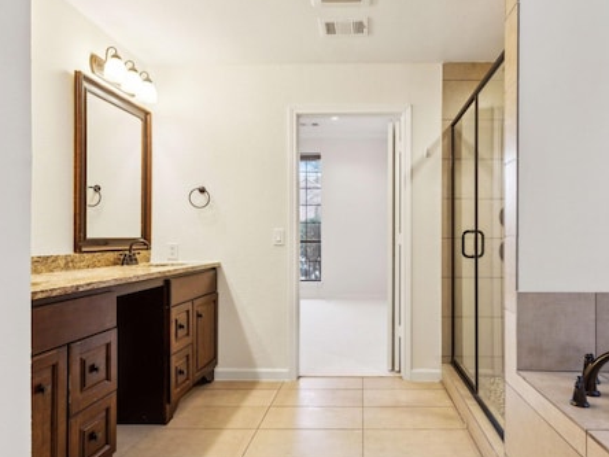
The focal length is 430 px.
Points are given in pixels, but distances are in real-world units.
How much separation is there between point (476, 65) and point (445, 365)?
2142mm

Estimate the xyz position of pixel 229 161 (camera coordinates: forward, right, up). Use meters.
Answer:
(3.22, -0.52, 0.48)

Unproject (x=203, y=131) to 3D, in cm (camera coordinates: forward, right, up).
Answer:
(325, -71, 69)

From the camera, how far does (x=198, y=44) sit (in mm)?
2936

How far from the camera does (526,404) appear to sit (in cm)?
138

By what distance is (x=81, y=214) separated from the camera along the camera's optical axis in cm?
259

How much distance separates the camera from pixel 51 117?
2397mm

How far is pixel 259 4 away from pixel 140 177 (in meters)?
1.43

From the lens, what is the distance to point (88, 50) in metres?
2.67

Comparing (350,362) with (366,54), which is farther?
(350,362)

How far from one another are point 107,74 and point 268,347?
2010 mm

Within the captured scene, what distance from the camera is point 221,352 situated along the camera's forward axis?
319cm

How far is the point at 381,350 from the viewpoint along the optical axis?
3849mm

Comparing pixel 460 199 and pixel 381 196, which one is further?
pixel 381 196

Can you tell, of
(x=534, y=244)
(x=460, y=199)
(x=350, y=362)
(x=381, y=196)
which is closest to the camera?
(x=534, y=244)

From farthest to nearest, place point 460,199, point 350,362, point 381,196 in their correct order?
point 381,196 > point 350,362 > point 460,199

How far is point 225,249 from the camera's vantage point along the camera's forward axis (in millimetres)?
3211

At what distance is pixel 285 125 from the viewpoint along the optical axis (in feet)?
10.4

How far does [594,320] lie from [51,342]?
6.17 ft

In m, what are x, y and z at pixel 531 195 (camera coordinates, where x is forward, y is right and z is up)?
(1.47, 0.82, 0.12)

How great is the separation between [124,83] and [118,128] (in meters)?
0.29

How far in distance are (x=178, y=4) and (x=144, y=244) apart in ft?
5.10

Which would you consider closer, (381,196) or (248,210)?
(248,210)
